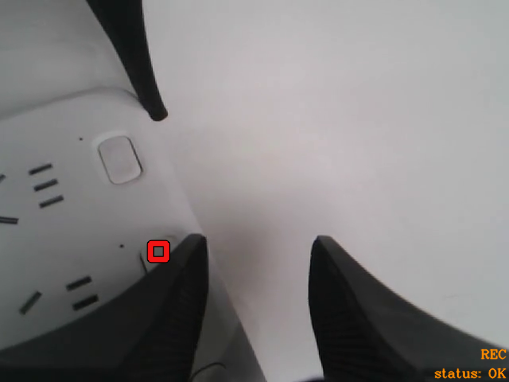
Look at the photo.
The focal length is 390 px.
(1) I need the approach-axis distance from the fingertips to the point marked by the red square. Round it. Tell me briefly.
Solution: 1 centimeter more.
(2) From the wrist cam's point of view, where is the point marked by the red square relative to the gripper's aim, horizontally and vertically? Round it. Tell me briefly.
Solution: Shift it 3 centimeters left and 1 centimeter up.
